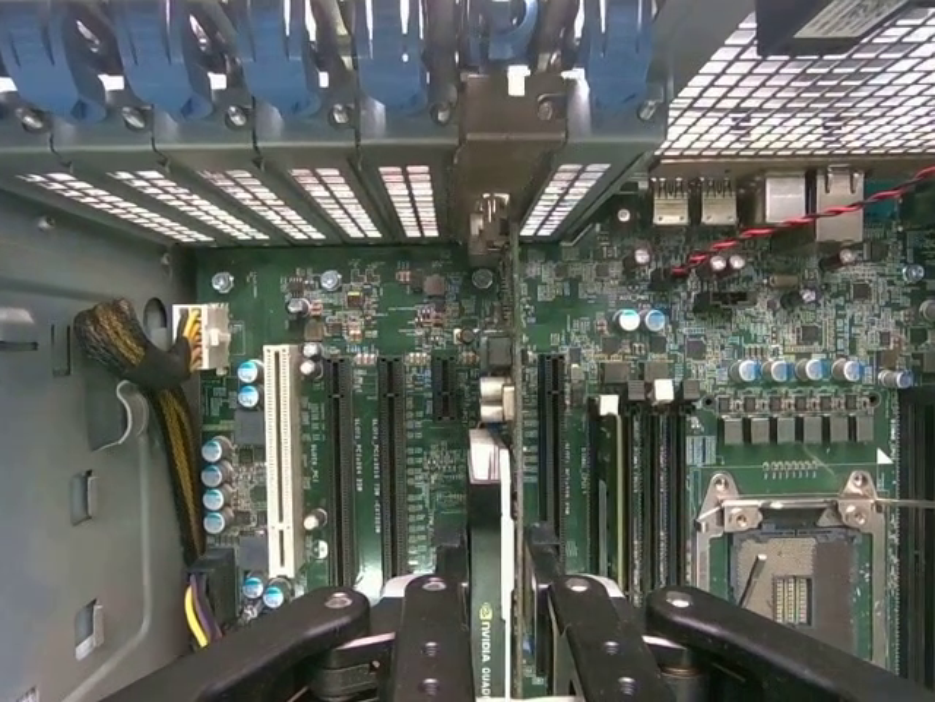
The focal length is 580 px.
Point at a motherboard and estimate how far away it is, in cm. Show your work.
Pixel: (706, 423)
Edge pixels: (204, 452), (899, 427)
Size in pixels = √((899 − 204)² + (452 − 427)²) = 695 px
Actual size ≈ 27.1 cm
Distance from the camera = focal length × actual size / size in pixels = 580 × 27.1 / 695 = 22.6 cm
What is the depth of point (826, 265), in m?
0.222
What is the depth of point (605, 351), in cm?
22.4
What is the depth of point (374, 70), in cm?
10.0
